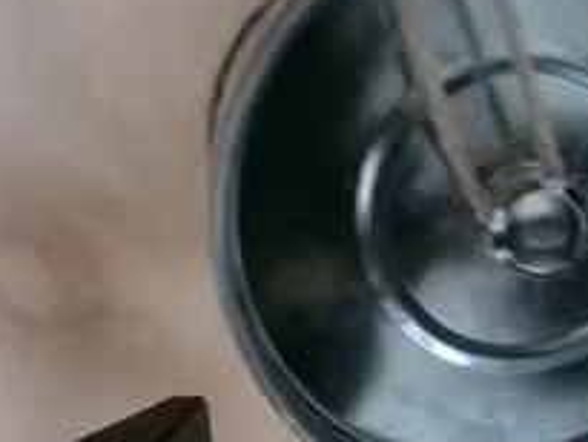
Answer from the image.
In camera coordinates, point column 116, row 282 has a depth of 19.5 centimeters.
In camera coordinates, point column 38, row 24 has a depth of 18.6 centimeters.
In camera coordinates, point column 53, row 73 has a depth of 18.7 centimeters.
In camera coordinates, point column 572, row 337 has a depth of 11.4 centimeters.
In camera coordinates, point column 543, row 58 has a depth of 10.8 centimeters.
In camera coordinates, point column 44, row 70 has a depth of 18.7 centimeters.
